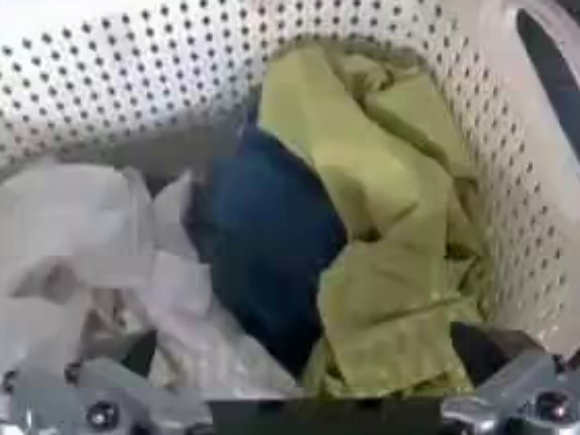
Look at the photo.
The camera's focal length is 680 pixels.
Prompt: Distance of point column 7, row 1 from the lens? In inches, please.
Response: The camera is 15.8 in from point column 7, row 1.

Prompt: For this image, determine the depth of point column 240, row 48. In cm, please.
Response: Looks like 47.2 cm.

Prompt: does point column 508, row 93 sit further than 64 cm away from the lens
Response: no

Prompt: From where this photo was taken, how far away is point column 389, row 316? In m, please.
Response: 0.397 m.

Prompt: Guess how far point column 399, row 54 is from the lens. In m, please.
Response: Point column 399, row 54 sits about 0.475 m away.

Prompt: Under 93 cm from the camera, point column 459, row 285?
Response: yes

